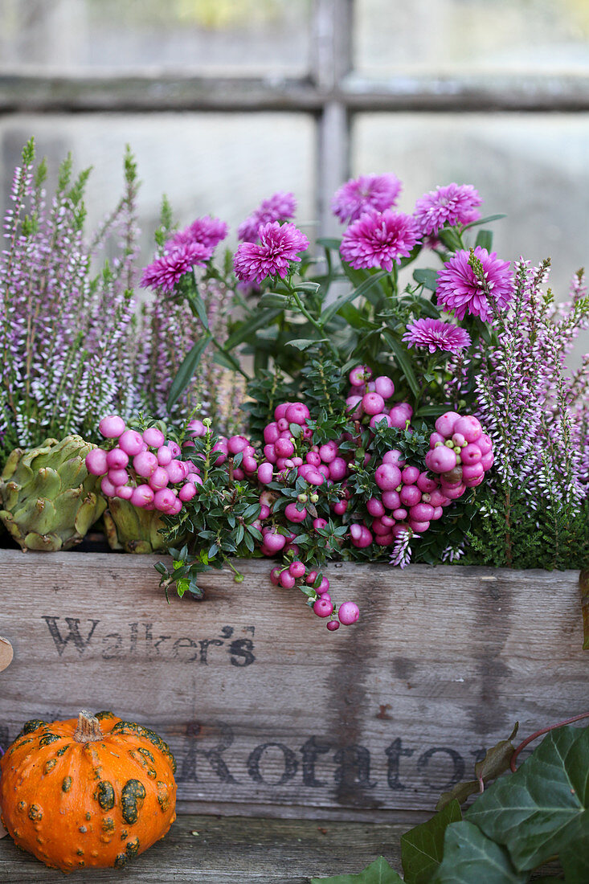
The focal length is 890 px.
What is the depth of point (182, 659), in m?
0.437
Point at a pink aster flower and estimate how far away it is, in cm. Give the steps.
Position in the image: (378, 239)
Edges: (341, 252), (416, 227)
Size in the image = sqrt((416 - 341)^2 + (252 - 227)^2) = 79 px
Actual size ≈ 3.9 cm
Distance = focal length * actual size / size in the image = 890 * 3.9 / 79 = 43.9 cm
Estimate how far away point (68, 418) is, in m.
0.463
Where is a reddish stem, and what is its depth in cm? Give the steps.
Position in the image: (539, 734)
Edges: (509, 761), (588, 713)
Size in the image = sqrt((588 - 509)^2 + (761 - 713)^2) = 92 px
Actual size ≈ 4.2 cm
Distance = focal length * actual size / size in the image = 890 * 4.2 / 92 = 40.6 cm
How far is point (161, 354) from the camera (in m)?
0.497
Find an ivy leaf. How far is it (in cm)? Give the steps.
Position in the image: (483, 771)
Edges: (437, 810), (518, 726)
Size in the image = sqrt((518 - 437)^2 + (810 - 726)^2) = 117 px
Actual size ≈ 5.4 cm
Distance = focal length * actual size / size in the image = 890 * 5.4 / 117 = 41.1 cm
